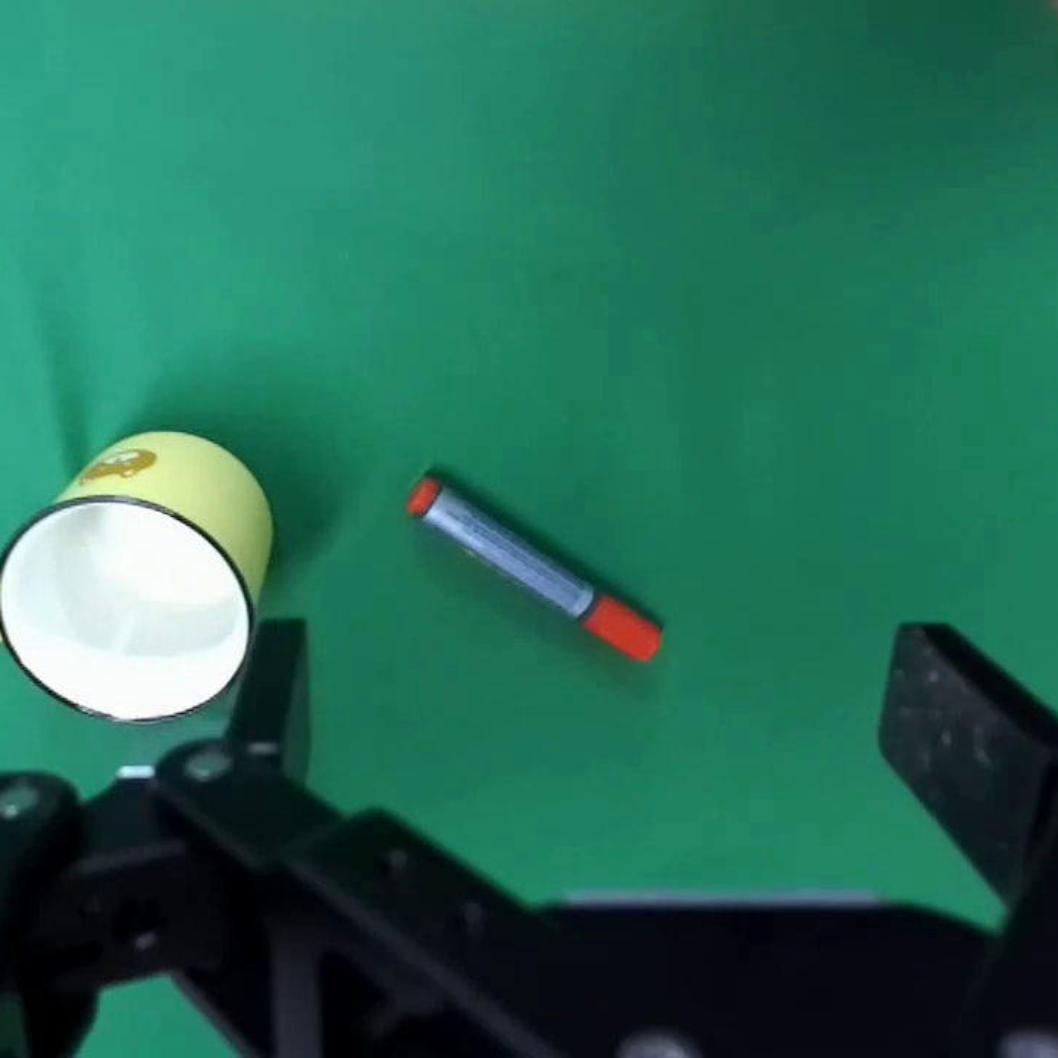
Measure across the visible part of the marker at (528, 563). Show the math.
Actual size ≈ 13.0 cm
Endpoints: (415, 488), (657, 649)
Size in pixels = √((657 - 415)² + (649 - 488)²) = 291 px
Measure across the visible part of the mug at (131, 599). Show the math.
Actual size ≈ 11.6 cm
Endpoints: (46, 690), (251, 473)
Size in pixels = √((251 - 46)² + (690 - 473)²) = 299 px
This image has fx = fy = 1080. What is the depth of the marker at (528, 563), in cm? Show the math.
Depth = focal length × actual size / size in pixels = 1080 × 13.0 / 291 = 48.2 cm
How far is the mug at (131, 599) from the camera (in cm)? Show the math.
Depth = focal length × actual size / size in pixels = 1080 × 11.6 / 299 = 41.9 cm
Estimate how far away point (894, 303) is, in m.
0.41
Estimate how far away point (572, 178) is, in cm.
40.0
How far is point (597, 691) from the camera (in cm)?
49.9
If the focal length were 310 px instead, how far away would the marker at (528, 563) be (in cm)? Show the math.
Depth = focal length × actual size / size in pixels = 310 × 13.0 / 291 = 13.8 cm
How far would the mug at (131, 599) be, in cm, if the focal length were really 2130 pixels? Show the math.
Depth = focal length × actual size / size in pixels = 2130 × 11.6 / 299 = 82.6 cm
